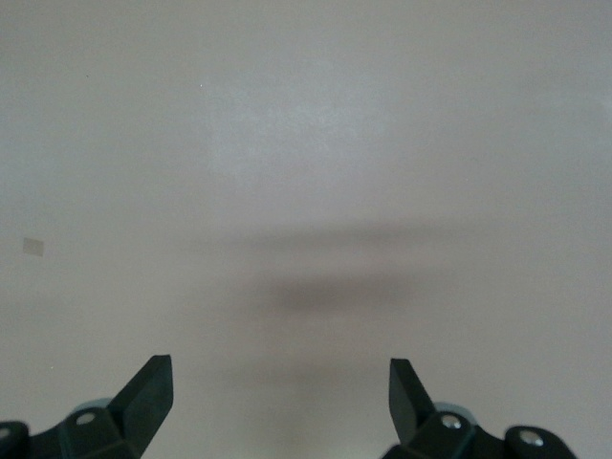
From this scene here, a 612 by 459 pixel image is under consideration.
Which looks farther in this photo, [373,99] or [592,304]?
[592,304]

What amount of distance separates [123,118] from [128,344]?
1.114ft

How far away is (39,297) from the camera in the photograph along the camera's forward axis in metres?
0.56

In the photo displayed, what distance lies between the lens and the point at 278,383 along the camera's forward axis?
57.6cm

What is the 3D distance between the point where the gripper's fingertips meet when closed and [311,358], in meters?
0.43

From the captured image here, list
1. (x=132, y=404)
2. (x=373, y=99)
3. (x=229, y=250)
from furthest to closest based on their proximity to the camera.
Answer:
(x=229, y=250) > (x=373, y=99) > (x=132, y=404)

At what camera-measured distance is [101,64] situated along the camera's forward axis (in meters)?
0.51

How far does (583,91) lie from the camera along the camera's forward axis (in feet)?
1.67

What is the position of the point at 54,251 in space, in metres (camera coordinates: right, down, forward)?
(-0.379, 0.030, 0.548)

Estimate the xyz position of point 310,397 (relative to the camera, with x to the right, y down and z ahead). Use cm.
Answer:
(0.3, 26.1, 57.8)

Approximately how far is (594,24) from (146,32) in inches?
23.81

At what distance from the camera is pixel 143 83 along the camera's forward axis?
0.51 metres

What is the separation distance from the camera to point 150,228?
541mm

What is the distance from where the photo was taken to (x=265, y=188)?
531 millimetres

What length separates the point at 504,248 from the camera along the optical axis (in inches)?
21.33

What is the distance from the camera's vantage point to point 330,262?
547mm

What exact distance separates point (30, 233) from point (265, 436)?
476 mm

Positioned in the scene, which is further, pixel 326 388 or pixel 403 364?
pixel 326 388

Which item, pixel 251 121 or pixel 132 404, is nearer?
pixel 132 404

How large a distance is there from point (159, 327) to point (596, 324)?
0.67m

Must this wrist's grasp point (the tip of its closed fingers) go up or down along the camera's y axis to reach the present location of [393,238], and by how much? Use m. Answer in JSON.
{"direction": "up", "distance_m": 0.049}

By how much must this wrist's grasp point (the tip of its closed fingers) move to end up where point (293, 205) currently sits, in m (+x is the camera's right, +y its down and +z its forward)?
(-0.011, -0.097, 0.371)

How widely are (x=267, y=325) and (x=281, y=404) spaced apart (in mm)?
134

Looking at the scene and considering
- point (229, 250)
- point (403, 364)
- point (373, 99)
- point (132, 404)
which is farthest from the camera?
point (229, 250)

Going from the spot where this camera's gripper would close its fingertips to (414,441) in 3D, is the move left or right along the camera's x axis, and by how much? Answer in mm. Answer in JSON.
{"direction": "right", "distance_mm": 39}

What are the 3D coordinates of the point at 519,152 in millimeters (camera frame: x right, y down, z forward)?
(300, -111, 521)

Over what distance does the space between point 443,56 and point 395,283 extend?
1.066 ft
